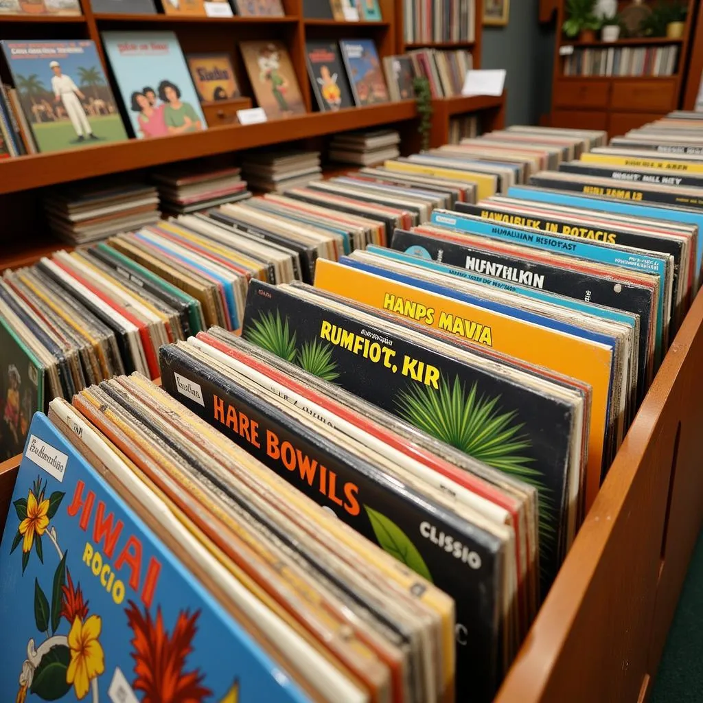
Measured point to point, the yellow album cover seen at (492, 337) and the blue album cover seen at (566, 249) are 21 cm apart.
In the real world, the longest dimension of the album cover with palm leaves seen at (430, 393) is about 32 cm.
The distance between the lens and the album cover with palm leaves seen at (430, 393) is 67 cm.
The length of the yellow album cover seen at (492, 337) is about 30 cm.
